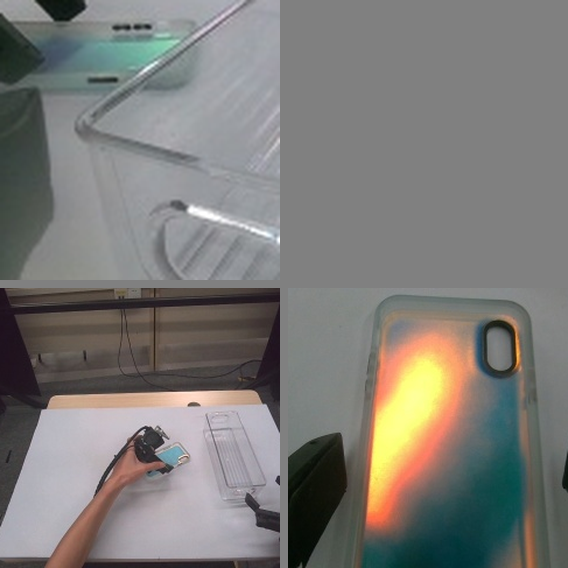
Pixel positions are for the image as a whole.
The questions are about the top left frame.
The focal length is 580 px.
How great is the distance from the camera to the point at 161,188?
14.0cm

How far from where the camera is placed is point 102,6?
42.1cm

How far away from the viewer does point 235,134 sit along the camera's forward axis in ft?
0.739

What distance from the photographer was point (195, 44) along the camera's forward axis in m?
0.181

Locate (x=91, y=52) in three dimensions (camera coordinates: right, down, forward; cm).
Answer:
(-2.7, -5.2, 35.5)

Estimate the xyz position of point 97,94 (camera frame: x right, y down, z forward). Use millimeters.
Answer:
(-21, -24, 314)

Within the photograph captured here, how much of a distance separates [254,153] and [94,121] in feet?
0.375

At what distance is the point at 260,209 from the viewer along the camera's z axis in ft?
0.414

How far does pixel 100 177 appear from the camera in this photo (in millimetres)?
149

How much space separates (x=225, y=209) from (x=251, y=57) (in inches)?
3.93

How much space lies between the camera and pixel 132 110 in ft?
0.527

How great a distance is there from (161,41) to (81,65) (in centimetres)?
5.3

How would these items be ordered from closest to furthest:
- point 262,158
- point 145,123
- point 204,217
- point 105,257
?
point 204,217 → point 145,123 → point 105,257 → point 262,158

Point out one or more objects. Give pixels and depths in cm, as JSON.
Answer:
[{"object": "case", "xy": [100, 59], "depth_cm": 34.6}]

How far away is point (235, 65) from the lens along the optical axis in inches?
8.25

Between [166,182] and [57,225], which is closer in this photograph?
[166,182]

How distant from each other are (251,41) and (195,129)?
4.5 centimetres

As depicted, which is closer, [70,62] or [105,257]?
[105,257]
